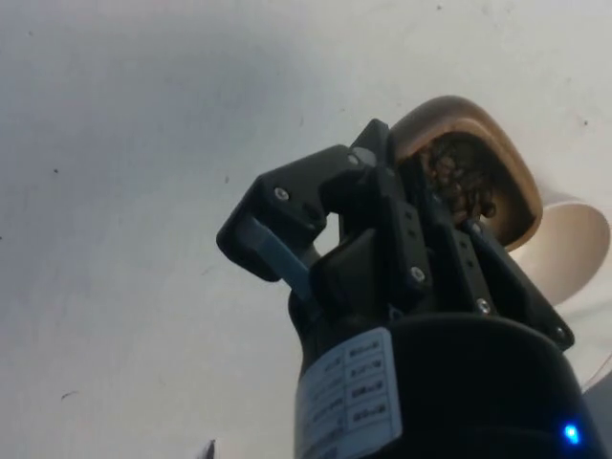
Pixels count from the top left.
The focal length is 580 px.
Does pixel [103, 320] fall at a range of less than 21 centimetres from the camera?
No
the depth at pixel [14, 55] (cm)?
I'd estimate 35.3 centimetres.
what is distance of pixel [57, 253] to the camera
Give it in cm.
Estimated at 43.5 centimetres.
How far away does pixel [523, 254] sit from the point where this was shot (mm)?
The depth is 540 millimetres.
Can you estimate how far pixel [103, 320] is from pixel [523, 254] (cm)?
The distance is about 37.5 centimetres.
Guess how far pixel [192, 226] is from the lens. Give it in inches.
17.7 inches from the camera.
